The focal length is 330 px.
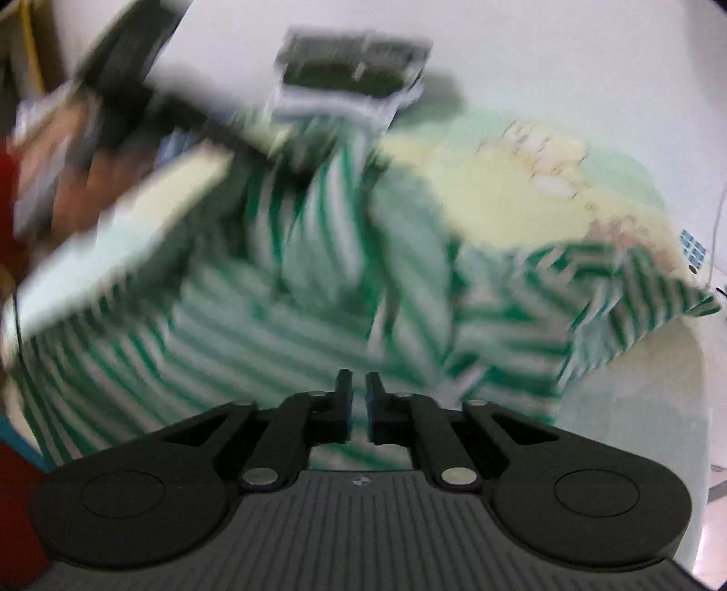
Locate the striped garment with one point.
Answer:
[296, 309]

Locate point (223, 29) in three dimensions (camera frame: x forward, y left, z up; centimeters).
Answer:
(64.0, 36.2, 70.6)

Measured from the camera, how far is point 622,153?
1.435ft

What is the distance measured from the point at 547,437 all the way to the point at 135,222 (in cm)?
48.1

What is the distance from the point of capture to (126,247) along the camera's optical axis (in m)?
0.338

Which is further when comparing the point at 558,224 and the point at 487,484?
the point at 558,224

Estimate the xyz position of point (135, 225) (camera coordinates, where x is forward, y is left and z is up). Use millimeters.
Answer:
(370, 295, 94)

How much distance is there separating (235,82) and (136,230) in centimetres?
64.9

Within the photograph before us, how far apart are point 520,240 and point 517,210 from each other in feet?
0.176

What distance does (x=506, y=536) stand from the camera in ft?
0.131

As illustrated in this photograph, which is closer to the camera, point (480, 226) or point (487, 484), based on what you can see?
point (487, 484)

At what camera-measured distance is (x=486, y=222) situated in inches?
12.35

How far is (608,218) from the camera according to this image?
1.027ft

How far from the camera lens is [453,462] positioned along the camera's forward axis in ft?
0.199

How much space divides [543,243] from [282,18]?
0.743 m

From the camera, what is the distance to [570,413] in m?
0.175

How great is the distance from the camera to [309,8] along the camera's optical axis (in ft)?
1.758
